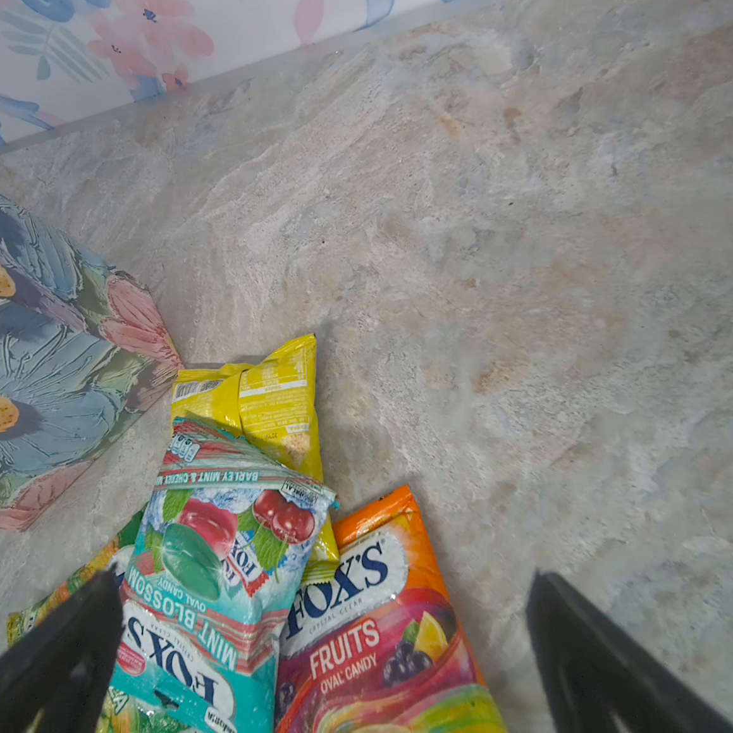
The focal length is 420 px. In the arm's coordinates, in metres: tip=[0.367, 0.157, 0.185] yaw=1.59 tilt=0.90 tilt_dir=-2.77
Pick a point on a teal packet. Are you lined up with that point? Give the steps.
Teal packet: at (204, 566)
Where the gripper would land if lowered straight down: (439, 553)
Offset right in the image ≈ -0.125 m
Offset up in the image ≈ -0.006 m
Image right, in the arm's axes = (cos(yaw), sin(yaw)) = (cos(1.59), sin(1.59)) = (-0.019, 1.000)
Image up, in the arm's axes = (-sin(yaw), cos(yaw)) = (-1.000, -0.019)
Move = offset right × image right + offset up × image up = -0.125 × (-0.019, 1.000) + (-0.006) × (-1.000, -0.019) = (0.008, -0.125) m
Target = tip + move = (0.367, 0.157) + (0.008, -0.125) = (0.375, 0.032) m
Distance to move = √(0.008² + (-0.125)²) = 0.125 m
Lined up (within 0.02 m)? 0.125 ≥ 0.02, so no
